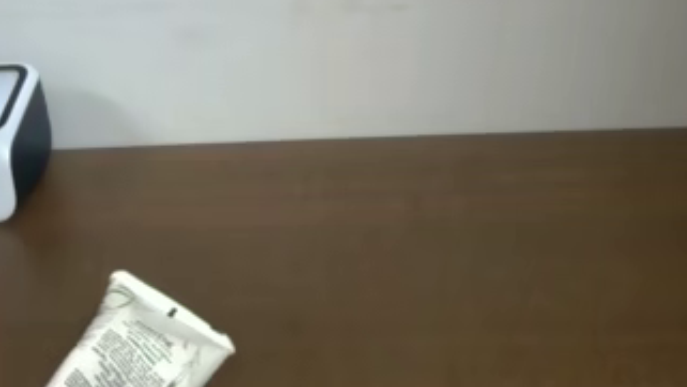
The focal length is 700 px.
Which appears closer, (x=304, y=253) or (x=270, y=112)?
(x=304, y=253)

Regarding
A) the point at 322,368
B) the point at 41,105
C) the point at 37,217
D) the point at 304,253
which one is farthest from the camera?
the point at 41,105

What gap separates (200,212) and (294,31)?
182mm

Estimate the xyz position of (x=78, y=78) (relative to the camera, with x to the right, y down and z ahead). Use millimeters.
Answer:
(-236, -103, 599)

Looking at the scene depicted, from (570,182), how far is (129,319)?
1.198 ft

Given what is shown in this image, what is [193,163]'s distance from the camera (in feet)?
1.947

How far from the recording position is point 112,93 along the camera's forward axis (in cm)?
60.8

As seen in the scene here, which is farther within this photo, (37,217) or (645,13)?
(645,13)

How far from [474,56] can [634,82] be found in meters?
0.144

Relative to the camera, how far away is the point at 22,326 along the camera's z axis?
1.291 ft

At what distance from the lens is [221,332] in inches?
15.27

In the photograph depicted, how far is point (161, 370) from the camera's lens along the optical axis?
0.323 meters

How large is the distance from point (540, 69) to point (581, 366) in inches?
12.86

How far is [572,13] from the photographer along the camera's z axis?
601mm

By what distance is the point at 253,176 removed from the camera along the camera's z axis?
1.870 ft

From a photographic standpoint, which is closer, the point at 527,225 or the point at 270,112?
the point at 527,225

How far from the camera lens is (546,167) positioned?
580 mm

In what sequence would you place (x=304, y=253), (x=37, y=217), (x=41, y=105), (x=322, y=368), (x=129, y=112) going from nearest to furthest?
1. (x=322, y=368)
2. (x=304, y=253)
3. (x=37, y=217)
4. (x=41, y=105)
5. (x=129, y=112)

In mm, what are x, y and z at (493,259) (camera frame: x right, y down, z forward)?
(95, 43, 458)

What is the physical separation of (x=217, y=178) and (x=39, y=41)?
0.200 meters

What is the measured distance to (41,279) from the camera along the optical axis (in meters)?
0.438

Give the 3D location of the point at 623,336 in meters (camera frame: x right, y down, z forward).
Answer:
(0.150, 0.078, 0.388)

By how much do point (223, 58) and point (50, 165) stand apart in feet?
0.597
